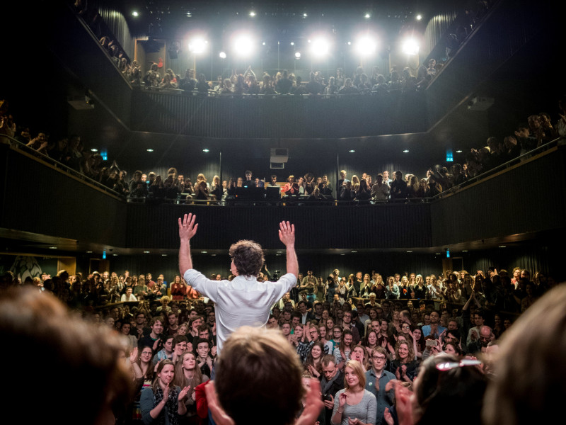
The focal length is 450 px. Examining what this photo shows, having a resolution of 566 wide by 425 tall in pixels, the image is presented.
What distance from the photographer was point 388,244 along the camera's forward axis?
51.1 ft

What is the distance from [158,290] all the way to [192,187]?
383 centimetres

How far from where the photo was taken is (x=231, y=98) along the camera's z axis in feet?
53.9

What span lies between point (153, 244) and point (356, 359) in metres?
10.3

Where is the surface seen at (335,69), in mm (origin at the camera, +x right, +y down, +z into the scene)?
(2428, -6600, 20641)

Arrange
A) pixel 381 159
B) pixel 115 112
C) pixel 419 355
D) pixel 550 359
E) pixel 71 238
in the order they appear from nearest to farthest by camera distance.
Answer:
pixel 550 359 → pixel 419 355 → pixel 71 238 → pixel 115 112 → pixel 381 159

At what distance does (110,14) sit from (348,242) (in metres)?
12.0

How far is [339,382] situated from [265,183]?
47.7 feet

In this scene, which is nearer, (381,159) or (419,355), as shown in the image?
(419,355)

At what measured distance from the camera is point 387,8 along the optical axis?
17.5 meters

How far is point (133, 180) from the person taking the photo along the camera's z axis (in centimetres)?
1530

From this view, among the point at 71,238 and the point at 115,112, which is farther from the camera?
the point at 115,112

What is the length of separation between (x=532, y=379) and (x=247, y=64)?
21.2 metres

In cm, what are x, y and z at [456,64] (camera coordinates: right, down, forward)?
(504, -428, 1300)

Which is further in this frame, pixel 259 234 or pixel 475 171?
pixel 259 234

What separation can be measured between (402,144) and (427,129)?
201cm

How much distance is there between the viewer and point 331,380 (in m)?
6.25

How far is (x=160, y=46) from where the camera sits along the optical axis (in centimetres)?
1834

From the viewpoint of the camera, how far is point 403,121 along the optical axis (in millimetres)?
16266

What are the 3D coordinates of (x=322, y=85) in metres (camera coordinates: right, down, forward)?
(1.49, -4.72, 16.66)

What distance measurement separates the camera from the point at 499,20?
34.9ft

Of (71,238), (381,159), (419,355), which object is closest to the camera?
(419,355)

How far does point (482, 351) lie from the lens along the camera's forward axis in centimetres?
754
